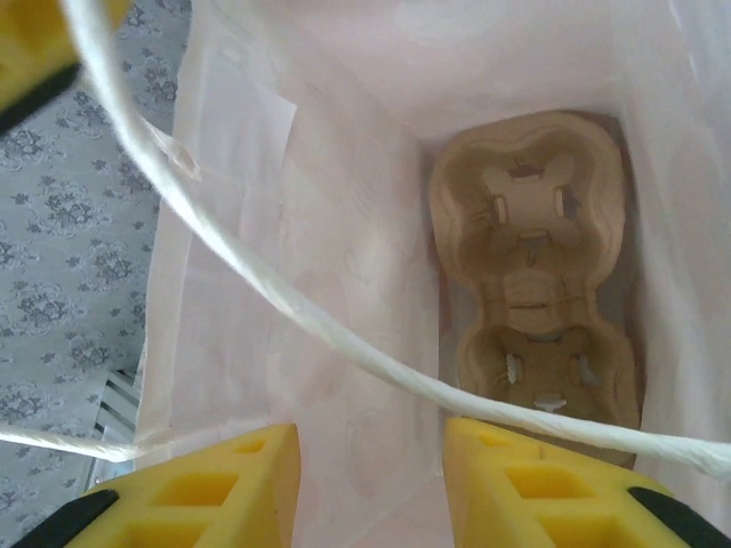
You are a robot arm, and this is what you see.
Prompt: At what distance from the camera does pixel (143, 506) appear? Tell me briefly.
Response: Around 60 mm.

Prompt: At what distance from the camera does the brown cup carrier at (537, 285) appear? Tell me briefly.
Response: Around 268 mm.

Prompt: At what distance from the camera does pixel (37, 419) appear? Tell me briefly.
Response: Around 523 mm.

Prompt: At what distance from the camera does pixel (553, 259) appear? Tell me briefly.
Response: Around 268 mm.

